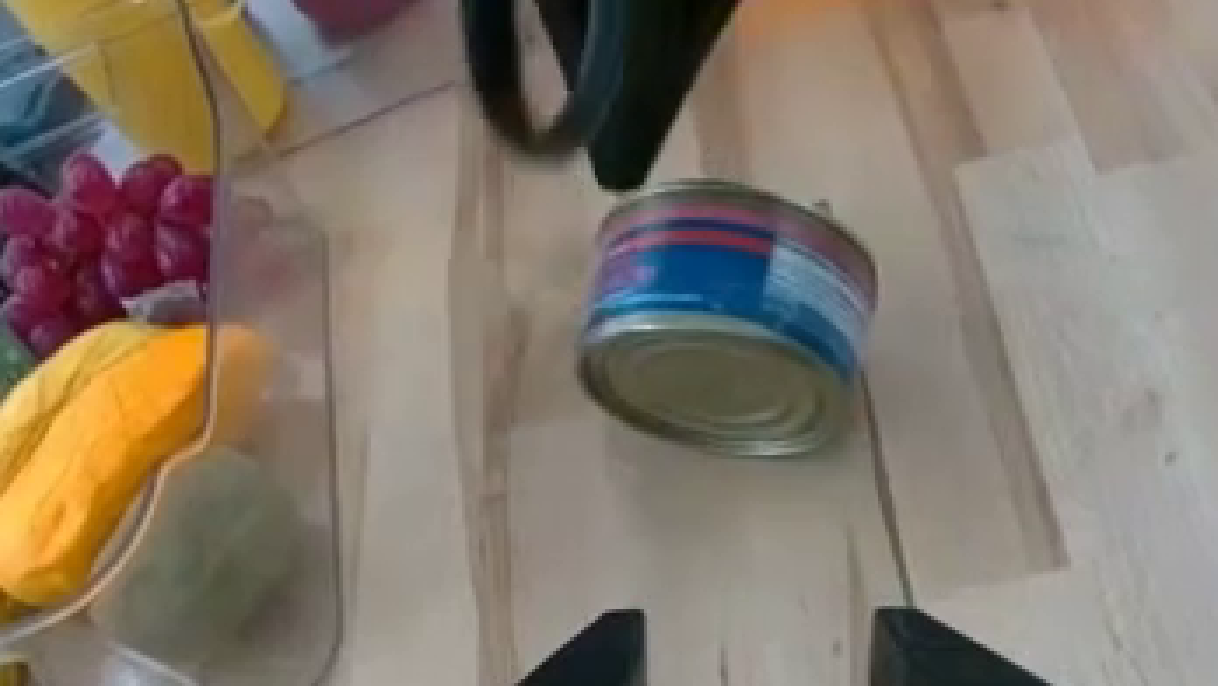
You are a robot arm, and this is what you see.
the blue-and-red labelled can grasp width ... 7.6 centimeters
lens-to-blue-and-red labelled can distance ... 29.0 centimeters
